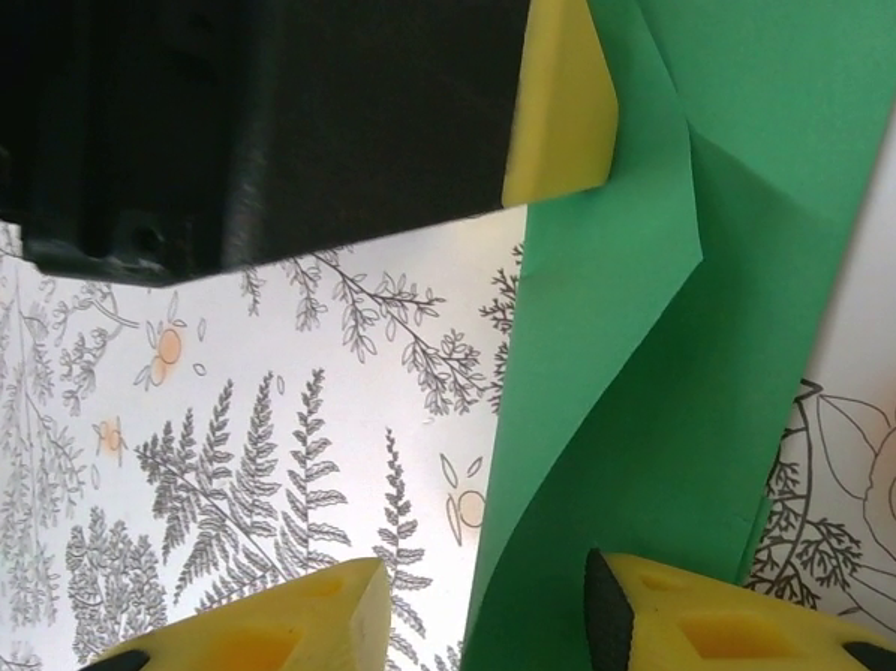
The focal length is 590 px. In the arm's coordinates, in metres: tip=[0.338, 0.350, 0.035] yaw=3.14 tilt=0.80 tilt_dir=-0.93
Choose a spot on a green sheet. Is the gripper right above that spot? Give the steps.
Green sheet: at (784, 86)
Going straight down, the gripper lands at: (543, 563)
Offset right in the image ≈ 0.049 m
Offset up in the image ≈ 0.079 m
Image right, in the arm's axes = (cos(yaw), sin(yaw)) = (cos(3.14), sin(3.14)) = (-1.000, 0.002)
Image up, in the arm's axes = (-sin(yaw), cos(yaw)) = (-0.002, -1.000)
Move = offset right * image right + offset up * image up = 0.049 * (-1.000, 0.002) + 0.079 * (-0.002, -1.000) = (-0.049, -0.079) m
Target = tip + move = (0.338, 0.350) + (-0.049, -0.079) = (0.289, 0.271) m
Distance to move = sqrt((-0.049)^2 + (-0.079)^2) = 0.093 m
Lined up (within 0.02 m)? 0.093 >= 0.02, so no
